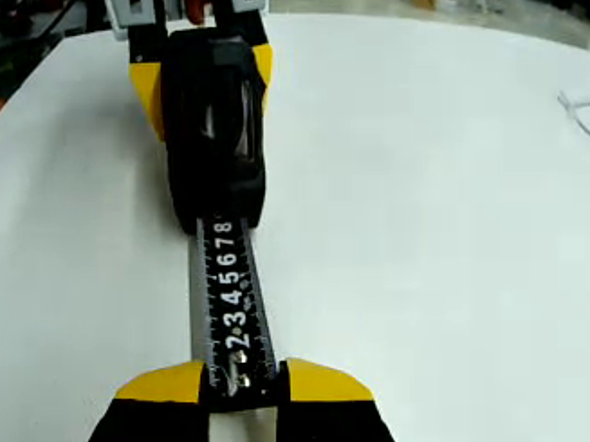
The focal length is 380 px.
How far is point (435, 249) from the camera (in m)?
0.17
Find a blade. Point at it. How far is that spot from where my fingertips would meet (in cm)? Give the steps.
Where the fingertips would meet: pixel (255, 345), depth ~ 12.5 cm
Blade: pixel (237, 340), depth ~ 12.0 cm
Forward = object depth - fingertip depth = 12.0 - 12.5 = -0.5 cm
Right of the fingertips ~ -0.6 cm
Down from the fingertips ~ -0.5 cm
Distance = sqrt(forward**2 + right**2 + down**2) = sqrt((-0.5)**2 + (-0.6)**2 + (-0.5)**2) = 0.9 cm
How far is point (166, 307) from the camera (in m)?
0.15
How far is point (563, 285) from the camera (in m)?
0.14
